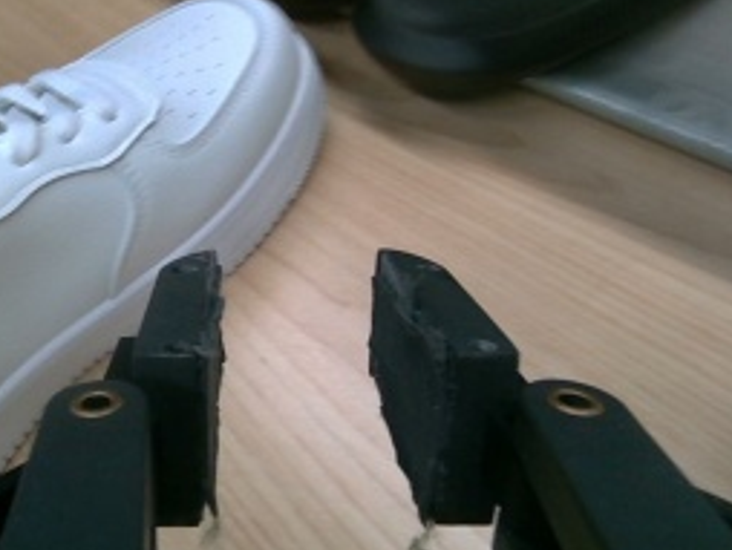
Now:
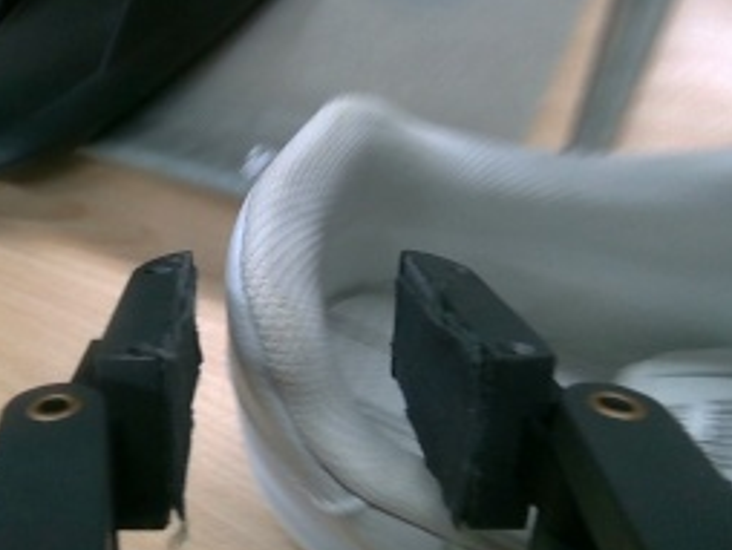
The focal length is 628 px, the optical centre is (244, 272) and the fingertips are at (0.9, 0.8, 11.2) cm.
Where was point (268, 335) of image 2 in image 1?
out of view
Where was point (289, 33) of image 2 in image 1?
out of view
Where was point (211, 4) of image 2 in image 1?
out of view
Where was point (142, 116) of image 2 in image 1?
[603, 58]
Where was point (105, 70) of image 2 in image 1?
out of view
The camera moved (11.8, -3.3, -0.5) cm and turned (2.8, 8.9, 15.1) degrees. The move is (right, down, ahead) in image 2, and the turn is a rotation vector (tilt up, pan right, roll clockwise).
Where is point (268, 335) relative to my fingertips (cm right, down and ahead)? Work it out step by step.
Same point in image 1: out of view, so can't triangulate
Depth ≈ 9.8 cm
Right of the camera = (x − centre x) × depth ÷ focal length = (268 − 244) × 9.8 ÷ 628 = 0.4 cm
Down from the camera = (y − centre y) × depth ÷ focal length = (335 − 272) × 9.8 ÷ 628 = 1.0 cm
From the fingertips = (right, down, depth) − fingertips = (0.4, 1.0, 9.8) − (0.9, 0.8, 11.2) = (-0.5, 0.2, -1.4) cm
Is that point where the fingertips would close? yes
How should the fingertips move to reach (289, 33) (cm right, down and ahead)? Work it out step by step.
Same point in image 1: out of view, so can't triangulate
Depth ≈ 27.9 cm
Right of the camera = (x − centre x) × depth ÷ focal length = (289 − 244) × 27.9 ÷ 628 = 2.0 cm
Down from the camera = (y − centre y) × depth ÷ focal length = (33 − 272) × 27.9 ÷ 628 = -10.6 cm
From the fingertips = (right, down, depth) − fingertips = (2.0, -10.6, 27.9) − (0.9, 0.8, 11.2) = (1.1, -11.4, 16.7) cm
Is that point where the fingertips would close? no
